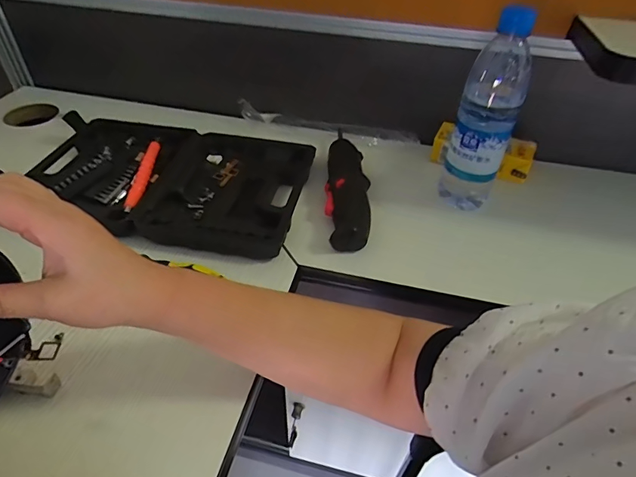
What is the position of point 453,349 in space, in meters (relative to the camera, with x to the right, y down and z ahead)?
(0.097, 0.079, 0.305)

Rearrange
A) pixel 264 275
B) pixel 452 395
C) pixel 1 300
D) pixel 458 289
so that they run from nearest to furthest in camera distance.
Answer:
pixel 1 300, pixel 452 395, pixel 264 275, pixel 458 289

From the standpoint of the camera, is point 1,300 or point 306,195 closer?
point 1,300

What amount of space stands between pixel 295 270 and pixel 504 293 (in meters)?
0.25

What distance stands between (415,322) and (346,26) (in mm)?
403

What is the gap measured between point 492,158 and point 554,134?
17.8 cm

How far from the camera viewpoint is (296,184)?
0.56 meters

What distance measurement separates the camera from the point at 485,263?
50.7 centimetres

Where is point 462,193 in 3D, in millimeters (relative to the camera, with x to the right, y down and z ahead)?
(175, -54, 512)

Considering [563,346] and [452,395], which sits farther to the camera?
[452,395]

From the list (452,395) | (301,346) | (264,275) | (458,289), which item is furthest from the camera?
(458,289)

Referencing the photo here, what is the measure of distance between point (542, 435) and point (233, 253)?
0.33 meters

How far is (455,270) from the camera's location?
509 millimetres

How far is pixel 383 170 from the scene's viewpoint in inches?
23.78

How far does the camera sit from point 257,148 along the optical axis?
593 mm

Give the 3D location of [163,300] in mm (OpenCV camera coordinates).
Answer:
(-95, 38, 261)

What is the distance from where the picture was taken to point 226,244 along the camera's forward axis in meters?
0.46

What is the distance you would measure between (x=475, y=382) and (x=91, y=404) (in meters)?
0.30

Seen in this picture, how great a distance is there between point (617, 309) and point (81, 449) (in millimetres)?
375

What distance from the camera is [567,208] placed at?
0.55 m

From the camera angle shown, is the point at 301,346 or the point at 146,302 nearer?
the point at 146,302

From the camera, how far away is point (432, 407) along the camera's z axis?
0.29 metres

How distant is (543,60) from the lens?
0.53 meters
